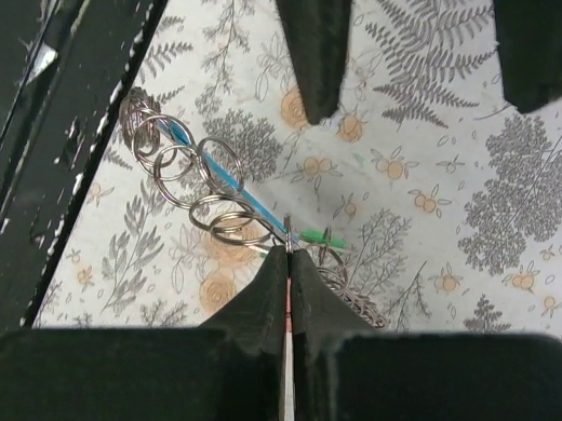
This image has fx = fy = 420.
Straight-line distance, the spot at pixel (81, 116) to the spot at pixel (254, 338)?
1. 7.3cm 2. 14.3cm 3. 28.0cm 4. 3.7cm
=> 3
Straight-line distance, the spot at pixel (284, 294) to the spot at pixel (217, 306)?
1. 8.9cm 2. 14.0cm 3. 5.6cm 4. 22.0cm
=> 4
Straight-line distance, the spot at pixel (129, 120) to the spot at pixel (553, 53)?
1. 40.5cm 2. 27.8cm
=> 2
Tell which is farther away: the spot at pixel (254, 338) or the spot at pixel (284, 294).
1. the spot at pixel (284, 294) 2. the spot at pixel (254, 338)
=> 1
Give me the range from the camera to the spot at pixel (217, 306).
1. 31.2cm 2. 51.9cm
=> 1
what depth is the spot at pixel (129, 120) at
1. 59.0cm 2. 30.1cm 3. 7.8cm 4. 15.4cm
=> 2
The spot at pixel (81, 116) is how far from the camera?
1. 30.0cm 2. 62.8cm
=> 1
